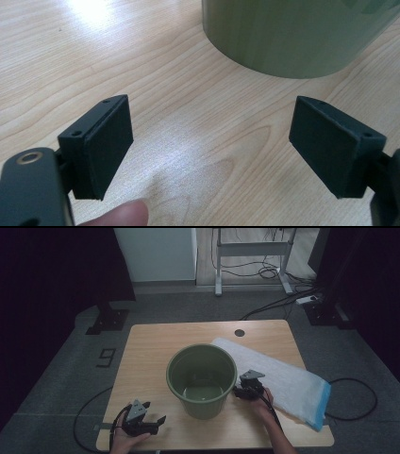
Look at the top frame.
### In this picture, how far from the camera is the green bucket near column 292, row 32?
5 in

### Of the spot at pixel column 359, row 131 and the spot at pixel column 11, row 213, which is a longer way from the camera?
The spot at pixel column 359, row 131

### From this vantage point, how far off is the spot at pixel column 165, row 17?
9 in

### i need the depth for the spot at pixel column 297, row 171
5 in

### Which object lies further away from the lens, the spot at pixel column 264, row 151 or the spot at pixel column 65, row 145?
The spot at pixel column 264, row 151

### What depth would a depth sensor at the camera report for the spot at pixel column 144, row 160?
5 in

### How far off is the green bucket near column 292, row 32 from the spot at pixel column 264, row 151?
3 in

